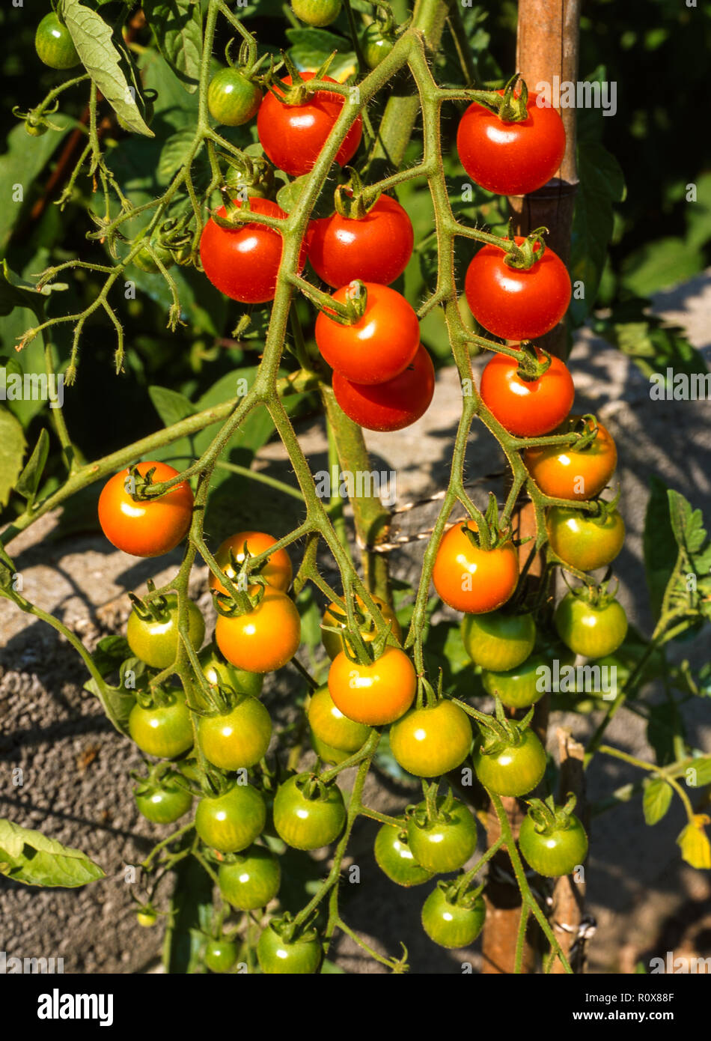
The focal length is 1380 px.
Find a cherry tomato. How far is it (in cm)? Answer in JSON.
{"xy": [511, 148], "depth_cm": 38.2}
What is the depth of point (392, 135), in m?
0.465
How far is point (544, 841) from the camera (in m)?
0.443
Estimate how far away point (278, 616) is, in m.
0.397
